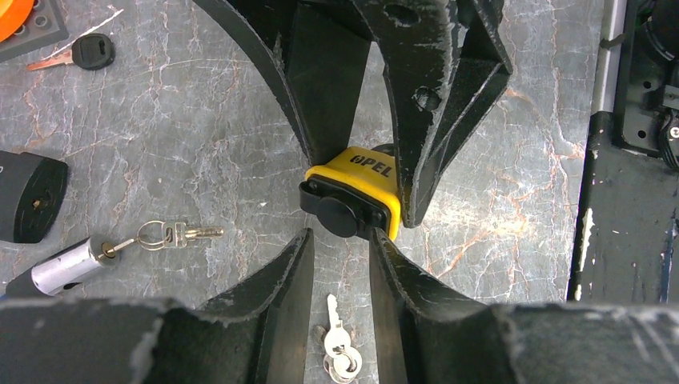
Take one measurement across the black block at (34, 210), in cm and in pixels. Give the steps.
Physical span ≈ 5.8 cm
Endpoints: (34, 154), (34, 243)
Span in the image = 243 - 154 = 89 px
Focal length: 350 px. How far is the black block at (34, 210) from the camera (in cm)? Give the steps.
Depth = focal length × physical span / span in the image = 350 × 5.8 / 89 = 22.8 cm
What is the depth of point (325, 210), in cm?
15.6
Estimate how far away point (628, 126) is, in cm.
25.3
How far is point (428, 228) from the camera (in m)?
0.245
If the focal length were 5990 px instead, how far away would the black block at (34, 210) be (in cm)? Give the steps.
Depth = focal length × physical span / span in the image = 5990 × 5.8 / 89 = 390.4 cm
